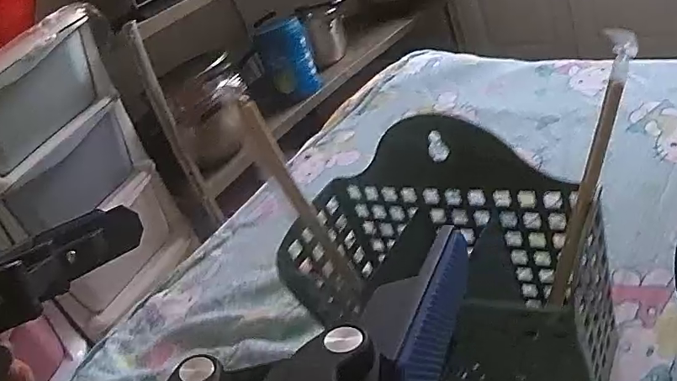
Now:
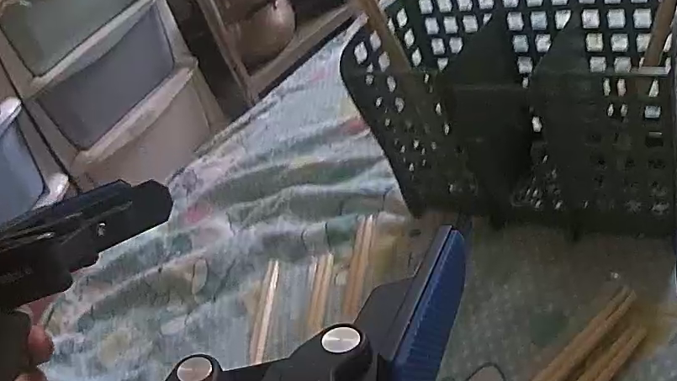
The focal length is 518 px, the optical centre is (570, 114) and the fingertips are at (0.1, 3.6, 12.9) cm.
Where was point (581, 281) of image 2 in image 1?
out of view
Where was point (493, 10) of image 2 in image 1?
[417, 205]
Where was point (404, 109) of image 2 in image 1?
[342, 289]
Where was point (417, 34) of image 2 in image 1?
[349, 218]
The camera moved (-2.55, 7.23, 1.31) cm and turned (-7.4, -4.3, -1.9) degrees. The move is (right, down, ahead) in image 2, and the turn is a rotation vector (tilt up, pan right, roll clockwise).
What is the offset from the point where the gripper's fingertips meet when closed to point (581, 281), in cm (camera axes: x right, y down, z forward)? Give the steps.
Match in image 1: out of view, so can't triangulate
Depth ~ 25.4 cm
Right of the camera ~ 0.5 cm
Down from the camera ~ 8.5 cm
From the fingertips = (right, down, depth) - fingertips = (0.5, 8.5, 25.4) - (0.1, 3.6, 12.9) = (0.4, 4.9, 12.5) cm
Would the fingertips close on that exact spot? no
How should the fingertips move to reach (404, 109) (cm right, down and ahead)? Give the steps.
Match in image 1: (342, 289)
Lens distortion: too large to triangulate
Depth ~ 26.3 cm
Right of the camera ~ -8.8 cm
Down from the camera ~ -0.3 cm
From the fingertips = (right, down, depth) - fingertips = (-8.8, -0.3, 26.3) - (0.1, 3.6, 12.9) = (-8.9, -3.9, 13.4) cm
Would the fingertips close on that exact spot? no
